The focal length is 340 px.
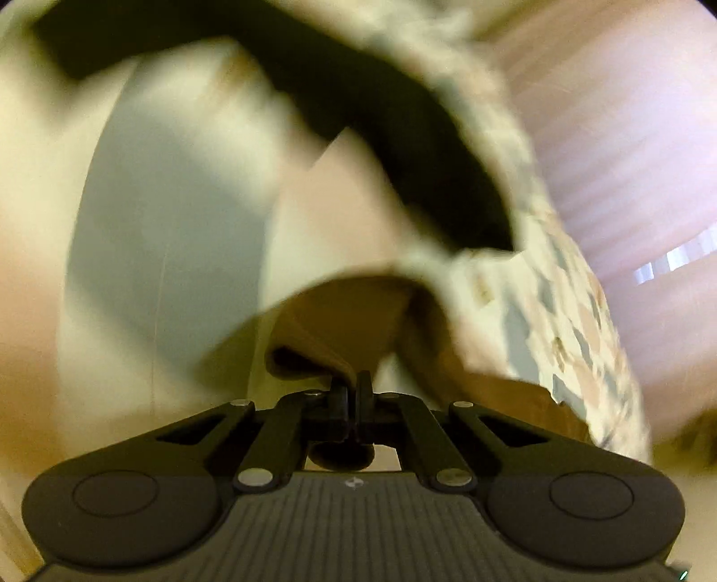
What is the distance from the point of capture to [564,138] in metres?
1.314

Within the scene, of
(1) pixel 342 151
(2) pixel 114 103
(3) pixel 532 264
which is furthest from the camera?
(3) pixel 532 264

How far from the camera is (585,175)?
1332 millimetres

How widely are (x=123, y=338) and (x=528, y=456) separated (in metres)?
0.166

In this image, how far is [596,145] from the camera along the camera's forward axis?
1.220 metres

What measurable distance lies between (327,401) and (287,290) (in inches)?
4.10

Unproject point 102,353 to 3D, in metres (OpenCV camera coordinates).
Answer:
(-0.121, 0.024, 0.120)

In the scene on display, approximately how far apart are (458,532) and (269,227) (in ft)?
0.608

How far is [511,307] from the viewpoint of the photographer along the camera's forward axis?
0.446m

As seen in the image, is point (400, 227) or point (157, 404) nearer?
point (157, 404)

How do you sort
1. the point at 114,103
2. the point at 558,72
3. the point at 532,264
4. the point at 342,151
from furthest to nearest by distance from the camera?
the point at 558,72 → the point at 532,264 → the point at 342,151 → the point at 114,103

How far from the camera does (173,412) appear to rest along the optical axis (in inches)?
5.38

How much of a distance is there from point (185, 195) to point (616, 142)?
1.820 metres

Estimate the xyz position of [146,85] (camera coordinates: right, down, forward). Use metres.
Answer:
(-0.131, -0.132, 0.138)

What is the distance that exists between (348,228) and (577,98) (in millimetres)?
1714

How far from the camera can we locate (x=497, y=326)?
39.8cm

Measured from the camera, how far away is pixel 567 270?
80.0 cm

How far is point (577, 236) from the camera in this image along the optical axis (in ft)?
4.881

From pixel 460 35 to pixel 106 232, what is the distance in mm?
1242

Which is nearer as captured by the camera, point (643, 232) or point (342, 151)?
point (342, 151)

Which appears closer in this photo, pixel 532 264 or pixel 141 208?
pixel 141 208

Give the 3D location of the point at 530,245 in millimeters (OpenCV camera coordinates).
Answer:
(365, -123, 650)

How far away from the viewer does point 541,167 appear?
1.466 metres
